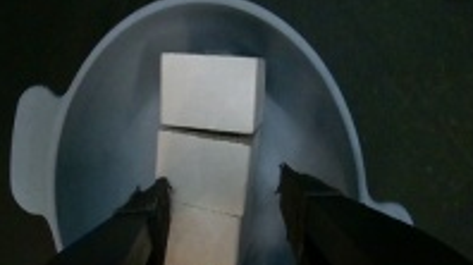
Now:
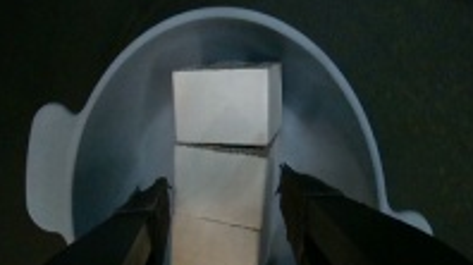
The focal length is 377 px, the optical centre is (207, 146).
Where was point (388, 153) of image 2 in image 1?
[374, 149]
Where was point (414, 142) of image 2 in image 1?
[401, 138]
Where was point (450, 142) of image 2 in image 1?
[437, 139]
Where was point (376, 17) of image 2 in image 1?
[364, 13]
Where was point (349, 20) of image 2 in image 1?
[338, 15]
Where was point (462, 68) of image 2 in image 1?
[450, 65]
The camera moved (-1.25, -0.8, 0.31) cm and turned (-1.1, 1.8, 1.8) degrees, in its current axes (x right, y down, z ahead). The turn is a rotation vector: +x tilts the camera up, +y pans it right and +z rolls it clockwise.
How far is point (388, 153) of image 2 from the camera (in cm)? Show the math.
Match in image 1: (374, 149)
Lens distortion: small
Without the rotation = (374, 149) rotated by (1.1, -1.8, -1.8) degrees = (360, 137)
Shift in x = 360 - 388 = -28 px
Pixels from centre = 360 - 207 = 153 px
Depth = (focal length × move right - pixels from centre × move ahead) / shift = (377 × (-1.25) - 153 × 0.31) / (-28) = (-471.25 - 47.43) / (-28) = -518.68 / (-28) = 18.5 cm
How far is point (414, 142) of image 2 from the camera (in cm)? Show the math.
Match in image 1: (401, 138)
Lens distortion: small
Without the rotation = (401, 138) rotated by (1.1, -1.8, -1.8) degrees = (386, 125)
Shift in x = 386 - 414 = -28 px
Pixels from centre = 386 - 207 = 179 px
Depth = (focal length × move right - pixels from centre × move ahead) / shift = (377 × (-1.25) - 179 × 0.31) / (-28) = (-471.25 - 55.49) / (-28) = -526.74 / (-28) = 18.8 cm
